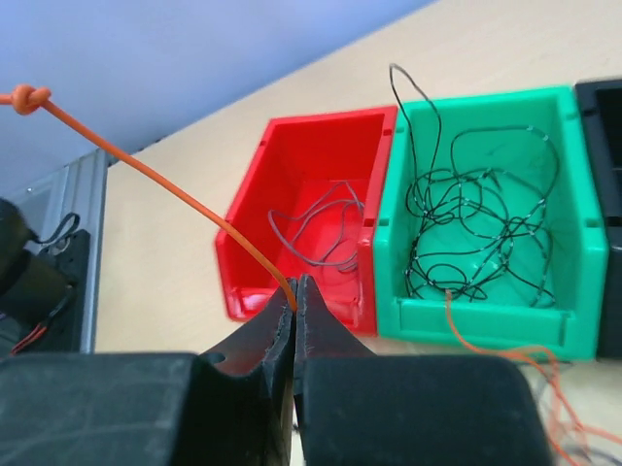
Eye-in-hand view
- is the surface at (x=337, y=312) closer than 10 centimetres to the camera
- No
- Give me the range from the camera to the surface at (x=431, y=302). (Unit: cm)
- Somewhere near 23.6 centimetres.
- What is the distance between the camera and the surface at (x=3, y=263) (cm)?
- It's 33.1 centimetres away.
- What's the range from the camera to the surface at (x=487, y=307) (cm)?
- Maybe 22.4 centimetres.
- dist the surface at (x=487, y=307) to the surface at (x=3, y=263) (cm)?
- ~38.8 centimetres
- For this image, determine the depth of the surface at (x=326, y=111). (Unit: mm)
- Roughly 476 millimetres.
